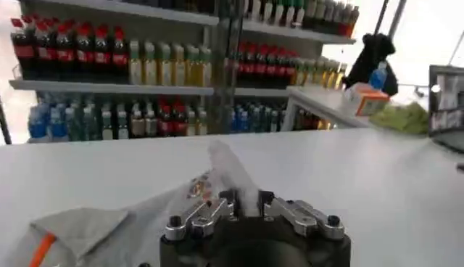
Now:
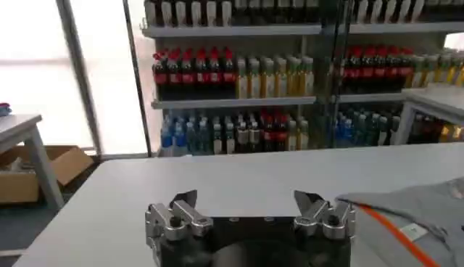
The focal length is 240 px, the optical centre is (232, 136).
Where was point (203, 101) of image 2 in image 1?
[86, 85]
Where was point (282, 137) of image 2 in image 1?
[181, 128]
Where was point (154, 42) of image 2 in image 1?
[19, 5]
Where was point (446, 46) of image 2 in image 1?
[322, 54]
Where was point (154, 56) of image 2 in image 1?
[13, 21]
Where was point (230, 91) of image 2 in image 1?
[121, 76]
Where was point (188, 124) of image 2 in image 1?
[68, 110]
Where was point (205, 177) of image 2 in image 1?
[44, 169]
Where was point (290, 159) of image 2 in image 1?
[159, 147]
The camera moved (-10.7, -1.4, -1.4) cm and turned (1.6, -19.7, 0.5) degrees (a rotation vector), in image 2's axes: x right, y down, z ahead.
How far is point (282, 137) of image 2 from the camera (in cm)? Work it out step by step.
Same point in image 1: (181, 128)
Lens distortion: small
With the camera's turn undone = (181, 128) rotated by (-1.6, 19.7, -0.5) degrees = (264, 135)
Shift in x = 264 - 282 = -18 px
Pixels from centre = 264 - 232 = 32 px
Depth = (focal length × move right - pixels from centre × move ahead) / shift = (240 × (-10.7) - 32 × (-1.4)) / (-18) = (-2568 - (-44.8)) / (-18) = -2523.2 / (-18) = 140.2 cm
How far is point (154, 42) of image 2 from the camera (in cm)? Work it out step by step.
Same point in image 1: (19, 5)
Lens distortion: small
With the camera's turn undone = (19, 5) rotated by (-1.6, 19.7, -0.5) degrees = (136, 39)
Shift in x = 136 - 154 = -18 px
Pixels from centre = 136 - 232 = -96 px
Depth = (focal length × move right - pixels from centre × move ahead) / shift = (240 × (-10.7) - (-96) × (-1.4)) / (-18) = (-2568 - 134.4) / (-18) = -2702.4 / (-18) = 150.1 cm
